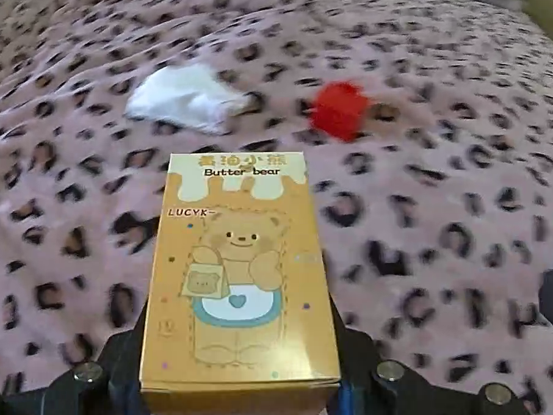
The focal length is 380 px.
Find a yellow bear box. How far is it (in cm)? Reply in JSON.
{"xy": [238, 318], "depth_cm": 8.5}
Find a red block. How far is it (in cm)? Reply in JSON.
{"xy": [340, 104], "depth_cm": 36.5}
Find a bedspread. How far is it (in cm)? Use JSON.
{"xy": [0, 216], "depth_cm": 32.2}
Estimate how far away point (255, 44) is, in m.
0.472
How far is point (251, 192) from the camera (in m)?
0.110
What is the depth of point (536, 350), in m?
0.226
